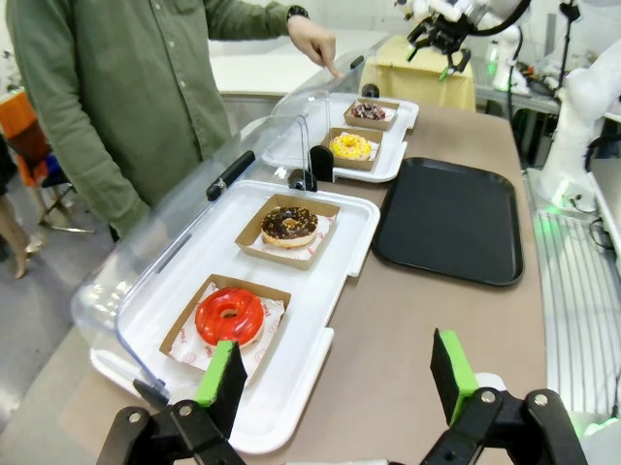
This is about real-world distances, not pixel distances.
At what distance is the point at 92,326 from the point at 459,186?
68.9 centimetres

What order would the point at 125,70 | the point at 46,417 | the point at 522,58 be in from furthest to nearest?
the point at 522,58 → the point at 125,70 → the point at 46,417

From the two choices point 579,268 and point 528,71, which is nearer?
point 579,268

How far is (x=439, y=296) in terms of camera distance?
491 millimetres

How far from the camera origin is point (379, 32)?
2338 mm

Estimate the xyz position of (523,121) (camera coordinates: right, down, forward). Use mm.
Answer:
(1377, -866, 1957)

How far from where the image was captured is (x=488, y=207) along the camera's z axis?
0.634m

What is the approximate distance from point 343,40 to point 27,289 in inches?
104.61

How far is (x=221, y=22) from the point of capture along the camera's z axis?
64.8cm

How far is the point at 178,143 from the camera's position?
2.003 feet

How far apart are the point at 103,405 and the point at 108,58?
52.5cm

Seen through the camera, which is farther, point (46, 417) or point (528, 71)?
point (528, 71)

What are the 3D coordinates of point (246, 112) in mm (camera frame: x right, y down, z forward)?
(-285, -557, 1319)

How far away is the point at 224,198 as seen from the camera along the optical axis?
693 millimetres

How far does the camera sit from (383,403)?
0.382m

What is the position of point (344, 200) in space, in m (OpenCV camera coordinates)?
(0.050, -0.093, 0.633)

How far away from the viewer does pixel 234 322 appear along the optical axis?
16.95 inches

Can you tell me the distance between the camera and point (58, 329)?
5.013ft

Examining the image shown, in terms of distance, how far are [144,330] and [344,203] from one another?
40.2 centimetres

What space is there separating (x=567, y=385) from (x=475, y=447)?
1.934 ft

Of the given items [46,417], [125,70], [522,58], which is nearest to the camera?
[46,417]

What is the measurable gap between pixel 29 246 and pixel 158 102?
87.28 inches
